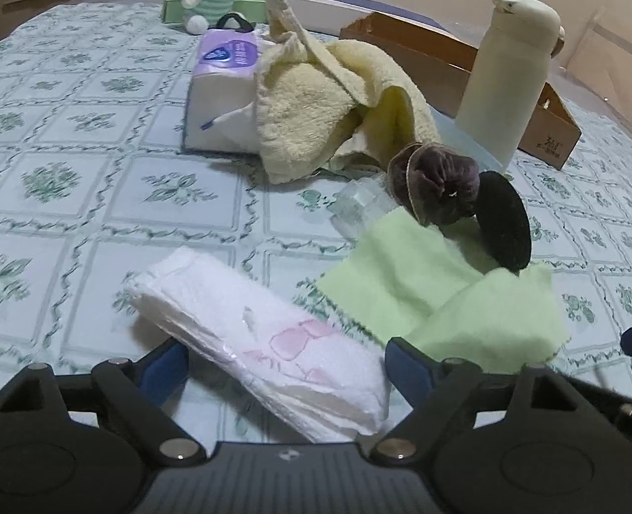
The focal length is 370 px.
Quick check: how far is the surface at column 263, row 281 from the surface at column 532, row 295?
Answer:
Somewhere around 162 mm.
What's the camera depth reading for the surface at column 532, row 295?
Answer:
It's about 199 mm away.
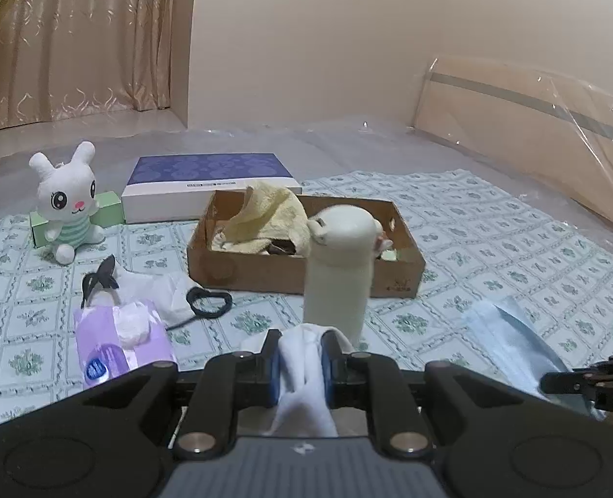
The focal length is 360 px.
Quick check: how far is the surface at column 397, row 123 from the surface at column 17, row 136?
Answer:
Somewhere around 2029 mm.
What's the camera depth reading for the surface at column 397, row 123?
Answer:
It's about 1842 mm away.
